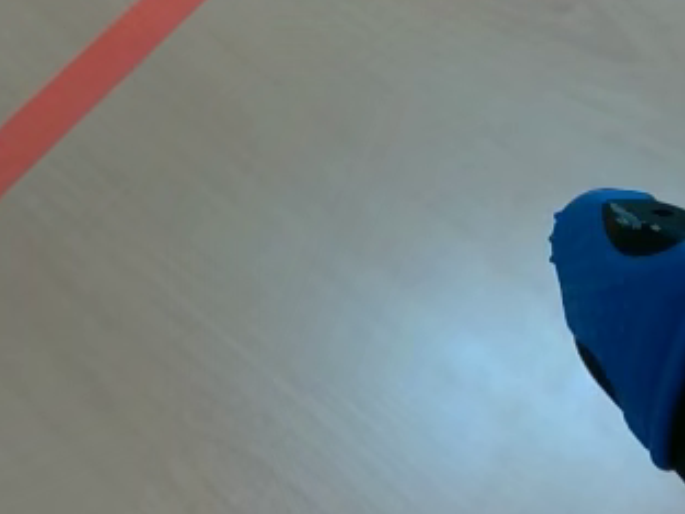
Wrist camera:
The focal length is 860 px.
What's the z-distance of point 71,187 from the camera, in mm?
Estimated at 307 millimetres.
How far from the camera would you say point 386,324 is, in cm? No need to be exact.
It's about 31 centimetres away.
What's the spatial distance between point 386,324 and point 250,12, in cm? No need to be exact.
approx 14 centimetres
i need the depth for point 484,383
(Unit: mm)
The depth is 307 millimetres.
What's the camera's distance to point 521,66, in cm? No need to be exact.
Close to 35 centimetres.
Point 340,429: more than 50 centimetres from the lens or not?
nope
